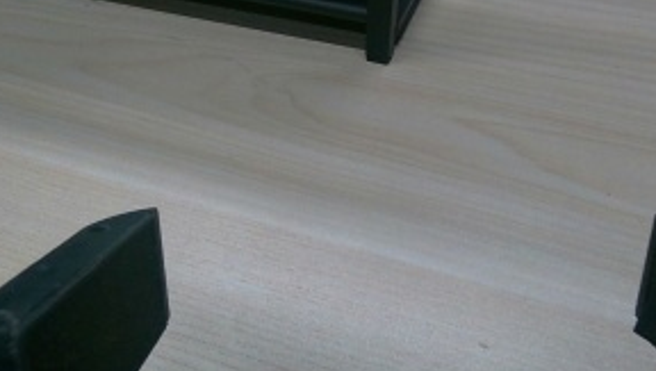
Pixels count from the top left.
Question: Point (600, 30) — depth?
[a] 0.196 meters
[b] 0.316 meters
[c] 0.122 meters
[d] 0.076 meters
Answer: b

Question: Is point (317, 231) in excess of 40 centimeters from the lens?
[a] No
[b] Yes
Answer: a

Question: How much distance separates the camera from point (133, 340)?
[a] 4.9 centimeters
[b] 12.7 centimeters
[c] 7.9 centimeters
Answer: c

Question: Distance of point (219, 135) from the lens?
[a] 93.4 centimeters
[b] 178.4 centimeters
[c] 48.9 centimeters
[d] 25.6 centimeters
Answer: d

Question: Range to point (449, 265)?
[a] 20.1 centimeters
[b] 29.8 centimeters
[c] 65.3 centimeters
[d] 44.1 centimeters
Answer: a

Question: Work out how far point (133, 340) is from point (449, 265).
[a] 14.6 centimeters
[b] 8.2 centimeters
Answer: a

